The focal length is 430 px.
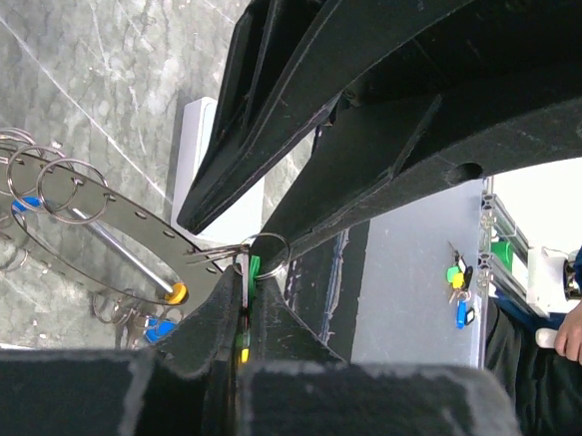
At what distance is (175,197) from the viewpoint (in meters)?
0.309

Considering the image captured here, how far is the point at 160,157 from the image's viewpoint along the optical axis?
0.304 m

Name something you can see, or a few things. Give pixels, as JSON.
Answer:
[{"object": "keyring", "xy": [99, 191]}]

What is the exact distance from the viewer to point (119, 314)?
272mm

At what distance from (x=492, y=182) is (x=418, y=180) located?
86.7 cm

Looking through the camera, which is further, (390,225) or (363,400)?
(390,225)

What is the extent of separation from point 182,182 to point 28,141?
0.333ft

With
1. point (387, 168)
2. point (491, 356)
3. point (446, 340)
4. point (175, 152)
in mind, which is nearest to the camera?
point (387, 168)

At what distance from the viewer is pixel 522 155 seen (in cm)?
11.3

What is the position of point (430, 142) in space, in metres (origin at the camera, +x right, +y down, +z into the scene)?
(0.038, -0.021, 0.120)

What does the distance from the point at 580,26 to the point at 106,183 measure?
25.3 cm

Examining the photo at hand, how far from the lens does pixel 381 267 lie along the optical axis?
52.9cm

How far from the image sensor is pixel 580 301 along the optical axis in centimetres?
89.2

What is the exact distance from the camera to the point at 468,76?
4.64 inches

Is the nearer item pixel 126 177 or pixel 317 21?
pixel 317 21

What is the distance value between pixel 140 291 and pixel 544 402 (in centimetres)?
104.7

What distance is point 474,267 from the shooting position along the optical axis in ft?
2.592

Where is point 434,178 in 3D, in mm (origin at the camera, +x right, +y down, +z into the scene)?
(41, -11, 125)
